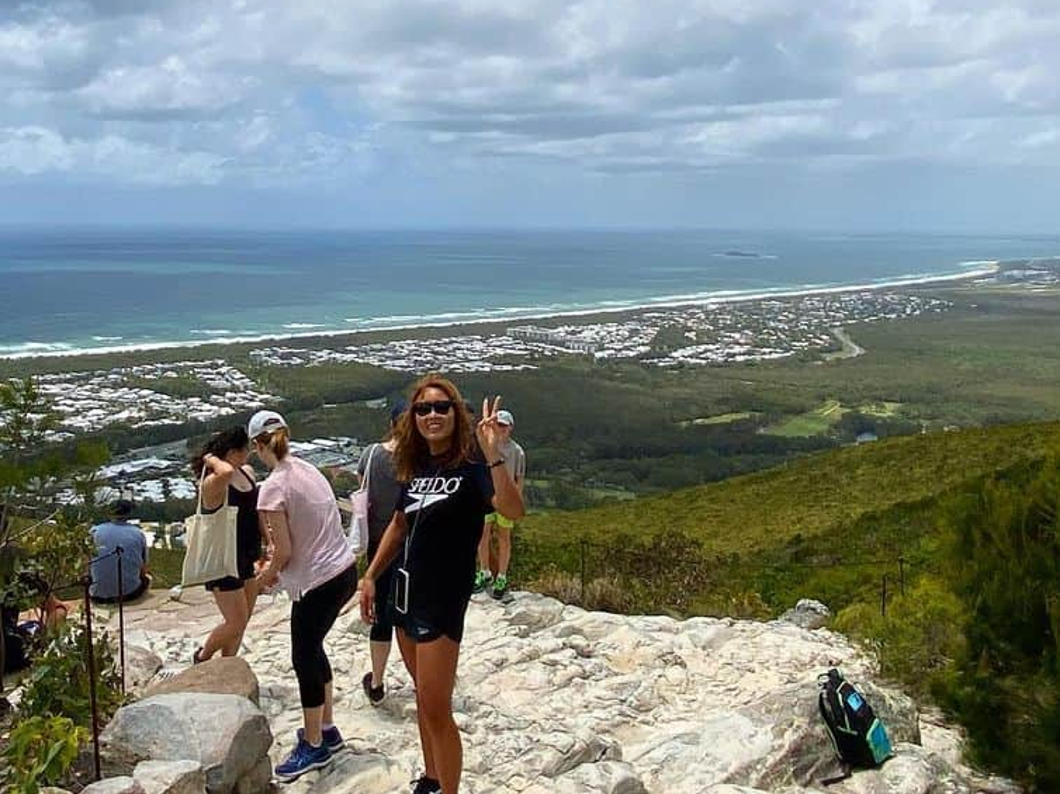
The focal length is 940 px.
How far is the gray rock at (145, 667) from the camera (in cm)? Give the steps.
Edge pixels: (132, 643), (132, 692)
Real span ≈ 35.5 cm
Apparent span = 692 − 643 = 49 px
Depth = focal length × real span ÷ apparent span = 940 × 35.5 ÷ 49 = 681.0 cm
